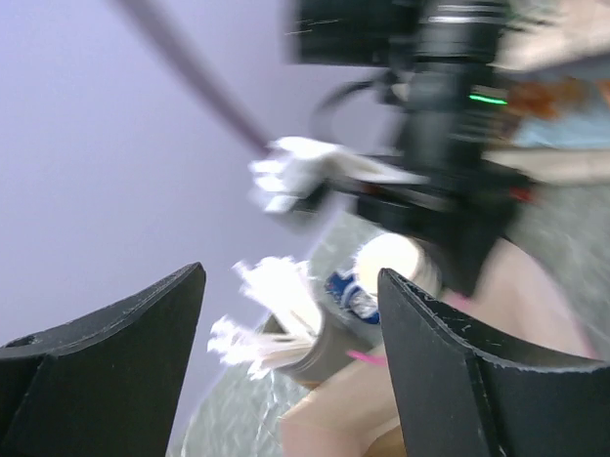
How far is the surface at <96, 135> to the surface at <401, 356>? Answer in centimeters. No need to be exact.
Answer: 57 centimeters.
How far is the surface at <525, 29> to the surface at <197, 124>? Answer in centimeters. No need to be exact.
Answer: 49 centimeters.
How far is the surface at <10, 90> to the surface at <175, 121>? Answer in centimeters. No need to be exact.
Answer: 21 centimeters.
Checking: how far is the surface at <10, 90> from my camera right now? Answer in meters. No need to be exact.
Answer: 0.48 meters.
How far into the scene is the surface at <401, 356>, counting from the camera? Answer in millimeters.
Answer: 113 millimeters.
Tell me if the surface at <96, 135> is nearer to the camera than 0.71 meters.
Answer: Yes.
